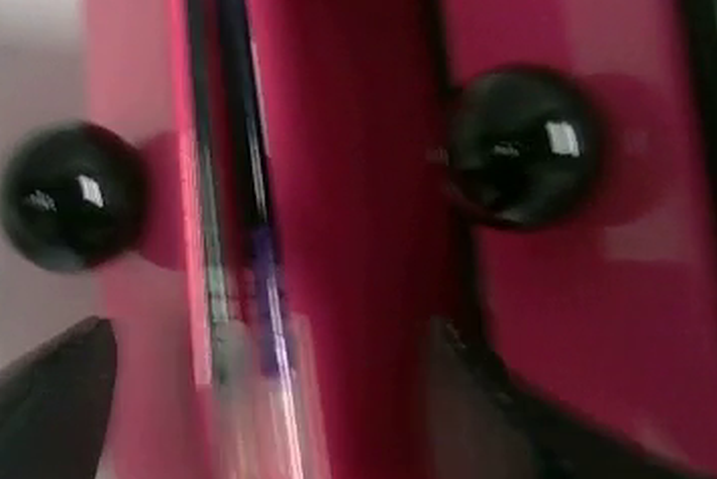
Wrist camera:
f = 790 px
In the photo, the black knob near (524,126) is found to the right of the gripper.
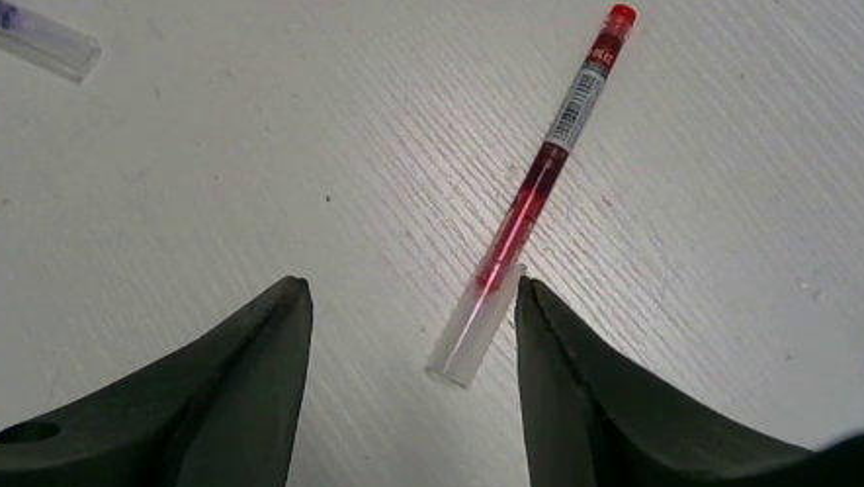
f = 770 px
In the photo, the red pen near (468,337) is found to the right of the gripper.
